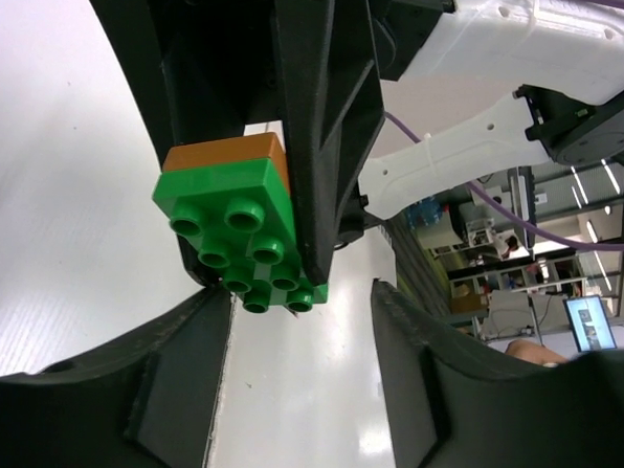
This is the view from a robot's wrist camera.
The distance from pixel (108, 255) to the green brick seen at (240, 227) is 29 cm.
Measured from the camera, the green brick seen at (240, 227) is 10 cm away.
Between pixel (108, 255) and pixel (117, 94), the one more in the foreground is pixel (108, 255).
